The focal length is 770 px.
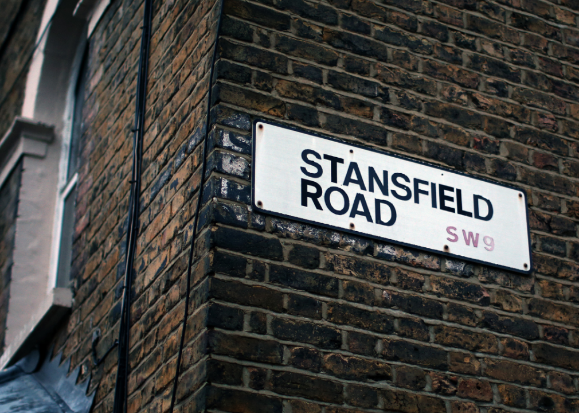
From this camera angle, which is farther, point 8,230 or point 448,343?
point 8,230

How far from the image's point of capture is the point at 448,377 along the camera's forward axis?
330cm

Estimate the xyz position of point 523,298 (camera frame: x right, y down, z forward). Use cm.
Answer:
(110, 43, 362)

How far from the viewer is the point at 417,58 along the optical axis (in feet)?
12.7

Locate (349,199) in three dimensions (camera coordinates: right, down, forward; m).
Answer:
(0.27, -0.03, 3.41)

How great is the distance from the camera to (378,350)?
3.21 metres

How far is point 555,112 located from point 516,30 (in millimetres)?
505

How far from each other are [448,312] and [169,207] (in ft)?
4.41

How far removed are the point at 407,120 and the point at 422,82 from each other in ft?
0.85

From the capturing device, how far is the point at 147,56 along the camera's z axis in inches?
167

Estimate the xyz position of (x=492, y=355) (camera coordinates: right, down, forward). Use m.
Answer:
(0.91, 0.67, 3.43)

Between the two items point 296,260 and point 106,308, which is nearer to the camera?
point 296,260

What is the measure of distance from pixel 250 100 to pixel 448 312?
4.22 ft

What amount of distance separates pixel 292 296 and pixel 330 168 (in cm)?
63

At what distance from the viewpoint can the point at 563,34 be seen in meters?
4.38

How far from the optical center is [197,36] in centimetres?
365

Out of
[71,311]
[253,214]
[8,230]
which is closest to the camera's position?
[253,214]

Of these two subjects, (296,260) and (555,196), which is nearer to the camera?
(296,260)

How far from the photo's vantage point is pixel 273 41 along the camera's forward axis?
3.52 m

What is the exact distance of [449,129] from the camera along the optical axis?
380cm

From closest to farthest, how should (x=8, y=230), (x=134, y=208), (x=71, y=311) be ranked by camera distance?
(x=134, y=208) → (x=71, y=311) → (x=8, y=230)

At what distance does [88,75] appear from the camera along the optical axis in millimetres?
5402

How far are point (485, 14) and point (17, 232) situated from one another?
142 inches
